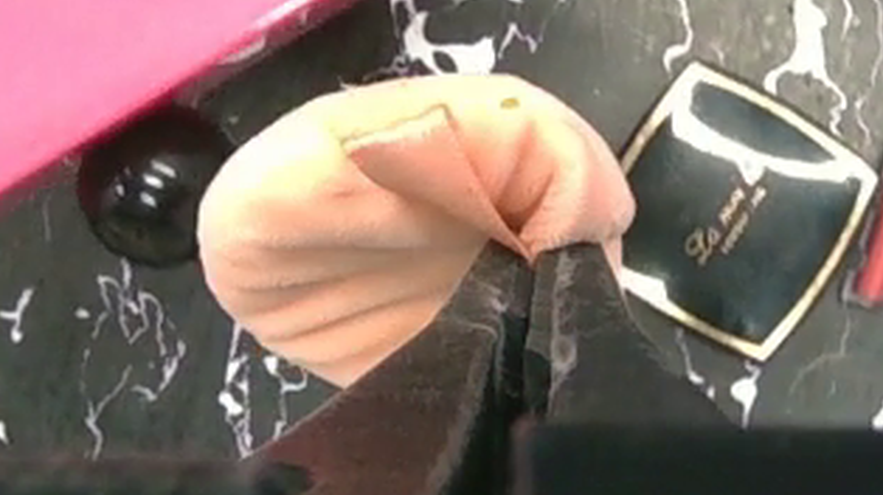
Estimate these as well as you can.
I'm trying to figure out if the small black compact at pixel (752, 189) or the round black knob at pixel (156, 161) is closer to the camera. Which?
the round black knob
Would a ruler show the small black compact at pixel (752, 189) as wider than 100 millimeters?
no
